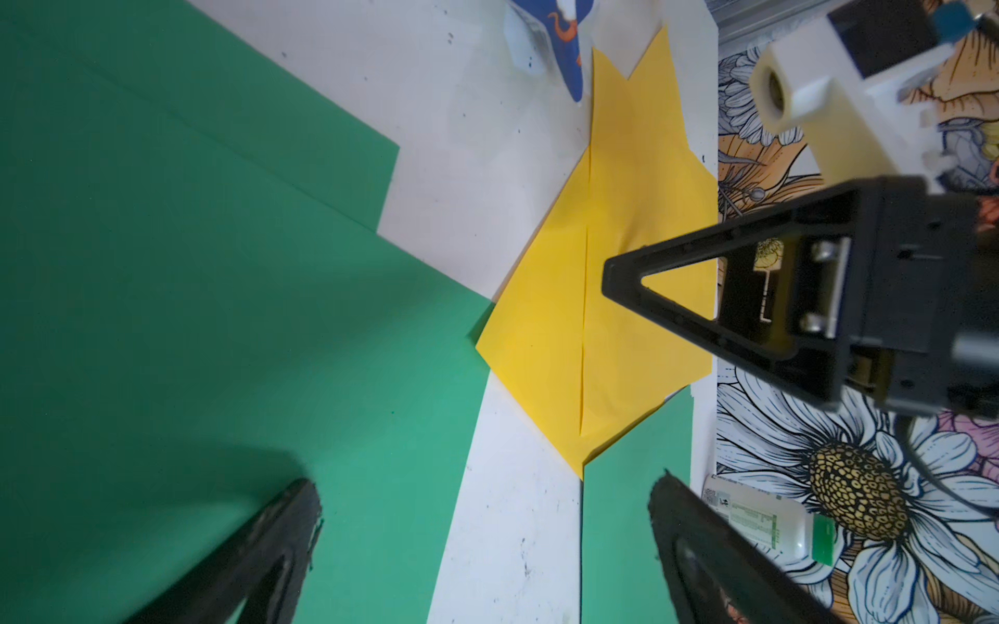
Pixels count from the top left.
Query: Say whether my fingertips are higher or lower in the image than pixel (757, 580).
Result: In the image, the fingertips appear higher than pixel (757, 580).
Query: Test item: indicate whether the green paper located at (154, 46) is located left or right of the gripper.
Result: Left, as far as I can tell.
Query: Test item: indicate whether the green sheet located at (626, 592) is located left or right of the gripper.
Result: Right, as far as I can tell.
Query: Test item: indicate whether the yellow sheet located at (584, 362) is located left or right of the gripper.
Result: Right, as far as I can tell.
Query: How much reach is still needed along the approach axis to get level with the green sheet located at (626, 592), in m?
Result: About 0.074 metres, forward only.
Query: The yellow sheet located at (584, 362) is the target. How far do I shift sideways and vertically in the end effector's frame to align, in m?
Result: Move the gripper 0.054 metres to the right and 0.031 metres down.
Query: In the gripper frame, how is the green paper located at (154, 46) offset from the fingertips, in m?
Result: The fingertips will meet the green paper located at (154, 46) after a gripper-frame move of 0.070 metres to the left, 0.100 metres up and 0.026 metres forward.
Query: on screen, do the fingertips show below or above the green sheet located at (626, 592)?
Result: The fingertips appear above the green sheet located at (626, 592) in the picture.
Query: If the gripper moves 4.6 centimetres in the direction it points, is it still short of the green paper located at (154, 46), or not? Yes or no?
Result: No
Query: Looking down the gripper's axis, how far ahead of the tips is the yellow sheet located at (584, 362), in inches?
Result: 4.0 inches or so.
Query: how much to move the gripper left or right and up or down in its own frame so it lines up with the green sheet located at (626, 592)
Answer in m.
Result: To line the gripper up with the green sheet located at (626, 592) in its own frame, it should move 0.099 metres to the right and 0.200 metres down.
